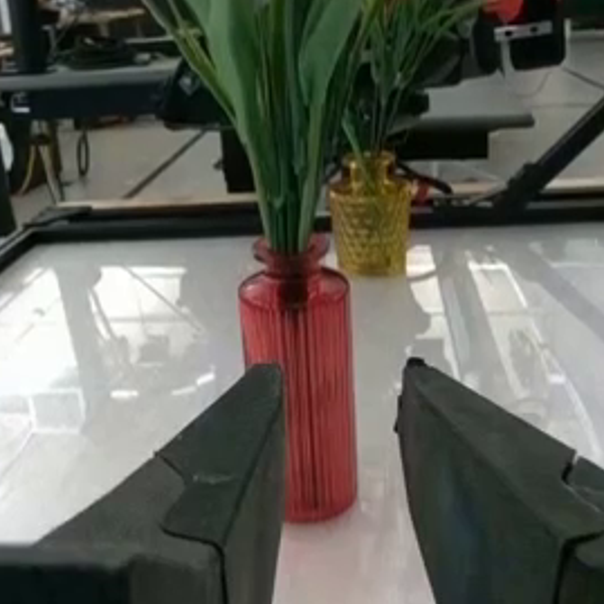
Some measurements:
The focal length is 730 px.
the gold vase at (369,191) est. width	0.062 m
lens-to-gold vase at (369,191) distance	0.602 m
the gold vase at (369,191) actual length	0.097 m
camera range to the red vase at (295,295)	0.312 m
